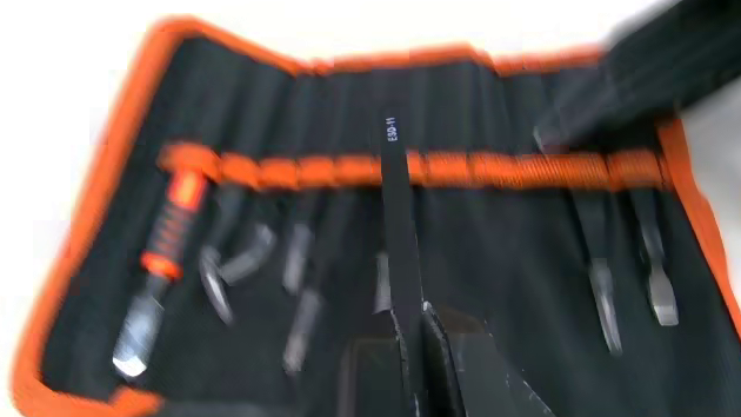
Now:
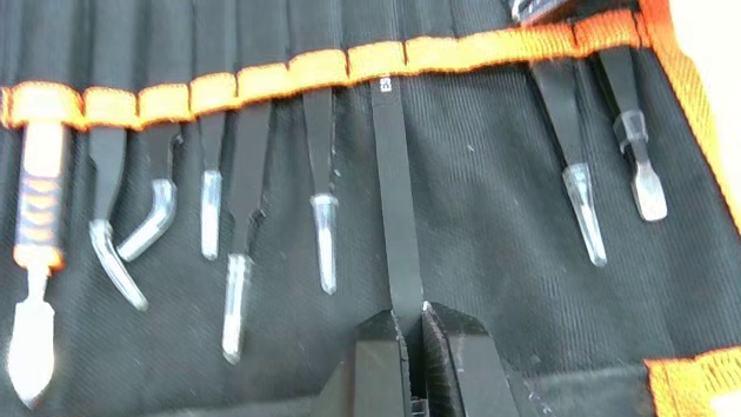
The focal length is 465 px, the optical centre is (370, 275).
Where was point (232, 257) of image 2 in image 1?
[305, 290]
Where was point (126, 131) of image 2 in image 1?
[247, 187]
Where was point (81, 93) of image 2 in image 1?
[219, 155]
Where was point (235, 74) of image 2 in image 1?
[334, 157]
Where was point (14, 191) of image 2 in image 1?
[153, 216]
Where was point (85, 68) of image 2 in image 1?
[227, 141]
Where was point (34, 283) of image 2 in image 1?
[151, 283]
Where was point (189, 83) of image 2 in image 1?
[298, 157]
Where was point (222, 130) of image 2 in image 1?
[317, 199]
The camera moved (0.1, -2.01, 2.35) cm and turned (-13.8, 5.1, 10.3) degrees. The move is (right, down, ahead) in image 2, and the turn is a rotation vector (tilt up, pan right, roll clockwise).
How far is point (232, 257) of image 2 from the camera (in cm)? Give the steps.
In image 1: (305, 290)
Lens distortion: small
With the camera's turn undone = (305, 290) rotated by (13.8, -5.1, -10.3) degrees = (254, 192)
Disparity in y = 192 - 257 = -65 px
Pixels from centre = 192 - 275 = -83 px
Depth = (focal length · move down - pixels from centre · move ahead) / disparity = (465 · (-2.01) - (-83) · 2.35) / (-65) = (-934.65 - (-195.05)) / (-65) = -739.6 / (-65) = 11.4 cm
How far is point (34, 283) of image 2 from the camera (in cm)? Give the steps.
In image 1: (151, 283)
Lens distortion: small
With the camera's turn undone = (151, 283) rotated by (13.8, -5.1, -10.3) degrees = (89, 214)
Disparity in y = 214 - 283 = -69 px
Pixels from centre = 214 - 275 = -61 px
Depth = (focal length · move down - pixels from centre · move ahead) / disparity = (465 · (-2.01) - (-61) · 2.35) / (-69) = (-934.65 - (-143.35)) / (-69) = -791.3 / (-69) = 11.5 cm
